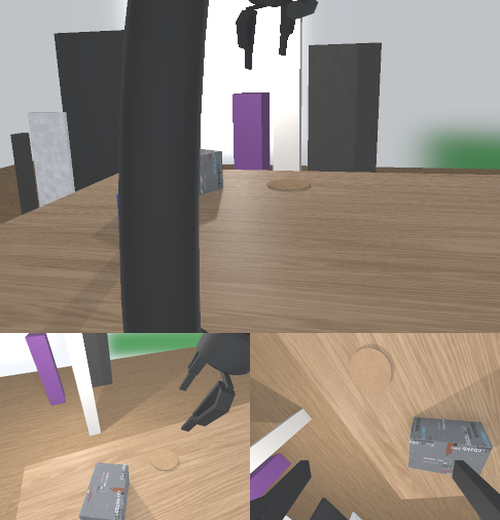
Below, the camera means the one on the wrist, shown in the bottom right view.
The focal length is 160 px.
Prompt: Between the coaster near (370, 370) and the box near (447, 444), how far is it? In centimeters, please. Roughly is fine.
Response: 23 centimeters

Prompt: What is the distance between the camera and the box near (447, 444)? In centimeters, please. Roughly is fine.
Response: 32 centimeters

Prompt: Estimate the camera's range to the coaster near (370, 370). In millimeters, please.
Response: 363 millimeters

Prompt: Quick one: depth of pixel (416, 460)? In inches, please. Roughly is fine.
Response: 15 inches

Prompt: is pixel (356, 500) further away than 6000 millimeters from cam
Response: no

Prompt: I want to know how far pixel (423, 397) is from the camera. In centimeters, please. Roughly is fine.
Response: 37 centimeters

